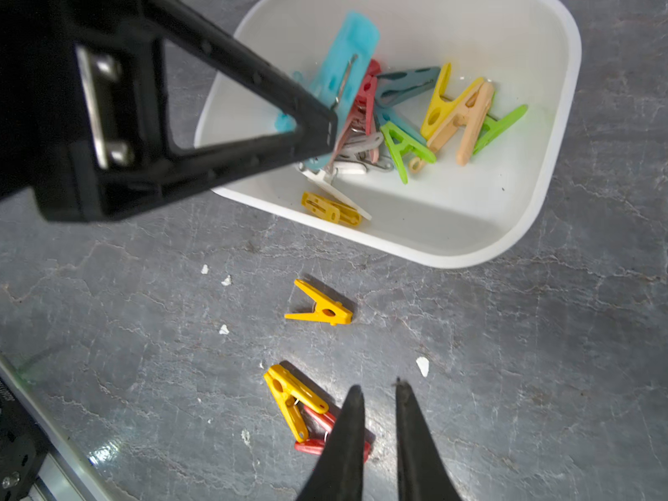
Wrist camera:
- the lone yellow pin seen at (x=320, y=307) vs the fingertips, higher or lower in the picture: higher
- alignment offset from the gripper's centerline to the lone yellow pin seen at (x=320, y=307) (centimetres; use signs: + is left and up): 4.3, -5.3
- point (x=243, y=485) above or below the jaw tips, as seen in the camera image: below
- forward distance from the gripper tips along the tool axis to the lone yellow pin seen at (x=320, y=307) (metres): 0.114
